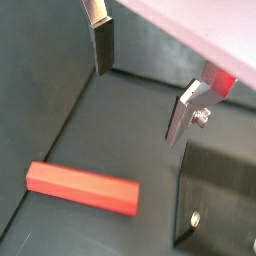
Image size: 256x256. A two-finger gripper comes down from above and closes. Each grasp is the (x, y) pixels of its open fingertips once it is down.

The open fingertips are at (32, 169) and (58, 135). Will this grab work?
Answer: No

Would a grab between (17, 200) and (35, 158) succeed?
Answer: No

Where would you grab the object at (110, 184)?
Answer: [[77, 216], [89, 170]]

